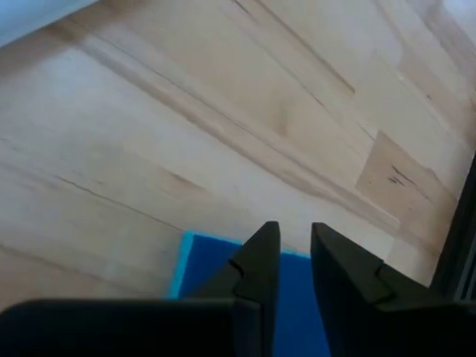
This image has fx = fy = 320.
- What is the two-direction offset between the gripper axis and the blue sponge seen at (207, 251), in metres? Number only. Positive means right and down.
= [-0.038, 0.029]
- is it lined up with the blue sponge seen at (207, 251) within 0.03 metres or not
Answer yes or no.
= No
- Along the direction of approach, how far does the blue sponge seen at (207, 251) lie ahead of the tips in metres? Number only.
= 0.035
